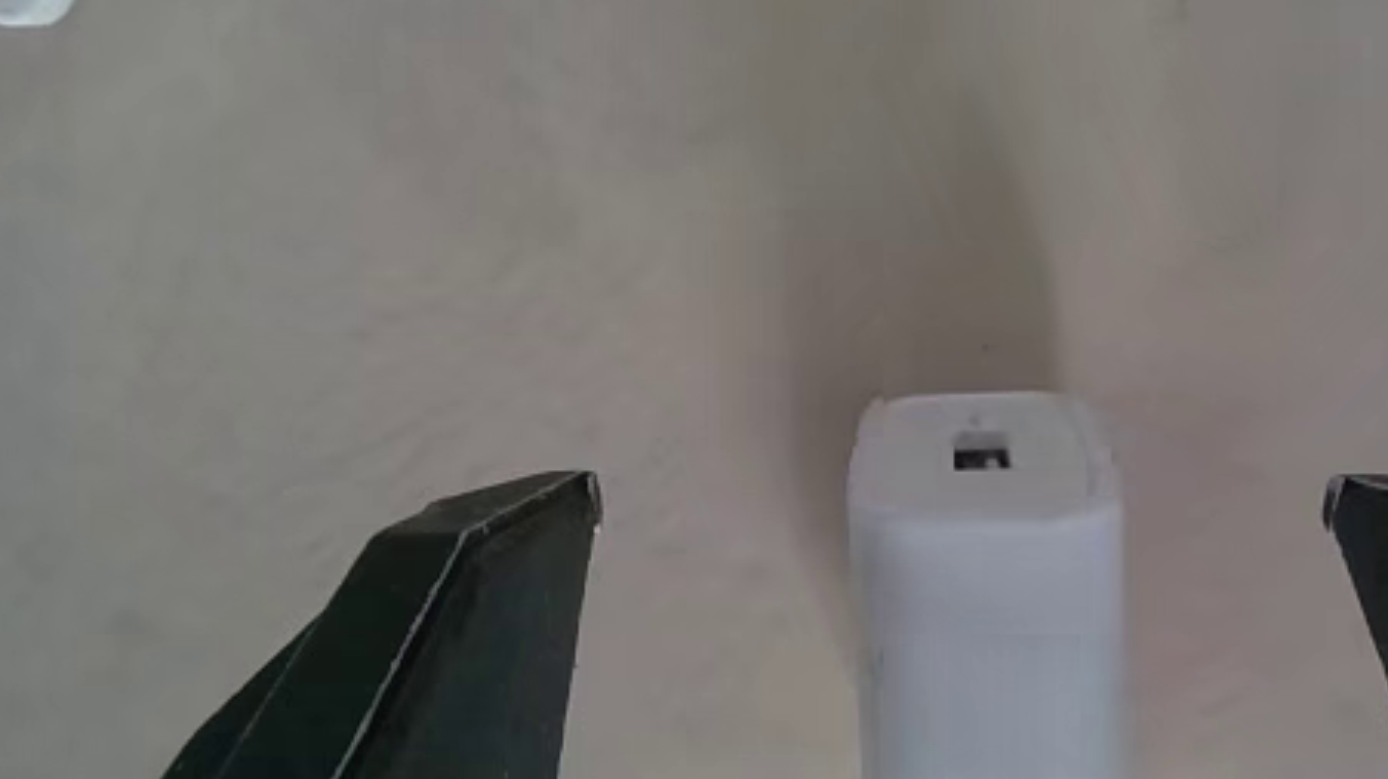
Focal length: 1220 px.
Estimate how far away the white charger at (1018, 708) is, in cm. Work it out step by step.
Actual size ~ 2.2 cm
Opposite edges: (863, 708), (1121, 708)
Apparent size = 1121 - 863 = 258 px
Distance = focal length * actual size / apparent size = 1220 * 2.2 / 258 = 10.4 cm
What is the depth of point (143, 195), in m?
0.128
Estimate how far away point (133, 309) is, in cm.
13.3
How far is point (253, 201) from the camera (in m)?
0.128
